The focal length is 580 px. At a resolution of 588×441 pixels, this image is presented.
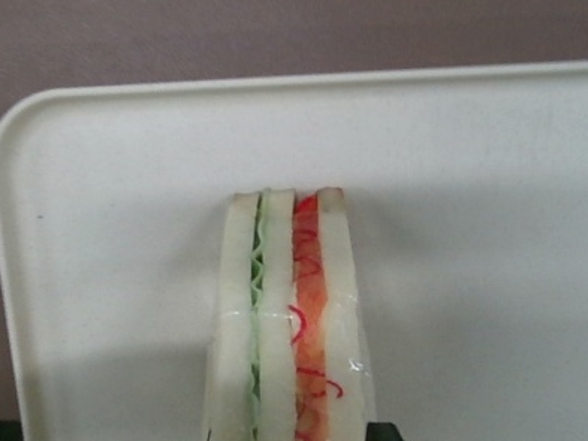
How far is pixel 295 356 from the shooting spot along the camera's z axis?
185 mm

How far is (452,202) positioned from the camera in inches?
10.00

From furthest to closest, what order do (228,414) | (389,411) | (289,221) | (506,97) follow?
(389,411), (506,97), (289,221), (228,414)

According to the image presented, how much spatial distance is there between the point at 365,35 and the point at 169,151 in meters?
0.093

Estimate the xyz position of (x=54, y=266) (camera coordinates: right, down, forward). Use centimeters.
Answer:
(-10.5, 2.0, 24.6)

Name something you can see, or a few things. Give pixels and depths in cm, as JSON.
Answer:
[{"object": "sandwich", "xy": [289, 386], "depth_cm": 18.0}]

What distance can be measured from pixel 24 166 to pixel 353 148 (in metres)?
0.139

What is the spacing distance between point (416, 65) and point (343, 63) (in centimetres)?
3.0

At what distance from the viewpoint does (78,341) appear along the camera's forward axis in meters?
0.252

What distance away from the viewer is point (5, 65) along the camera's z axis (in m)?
0.232

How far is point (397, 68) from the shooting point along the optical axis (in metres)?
0.244

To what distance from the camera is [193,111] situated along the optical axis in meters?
0.239

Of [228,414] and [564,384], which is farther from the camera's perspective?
[564,384]

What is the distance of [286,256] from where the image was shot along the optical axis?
0.211 m

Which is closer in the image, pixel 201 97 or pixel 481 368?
pixel 201 97

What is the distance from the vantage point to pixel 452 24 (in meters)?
0.242

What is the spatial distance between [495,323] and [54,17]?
0.230 metres

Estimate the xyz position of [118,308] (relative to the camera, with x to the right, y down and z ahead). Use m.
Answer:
(-0.078, 0.039, 0.251)
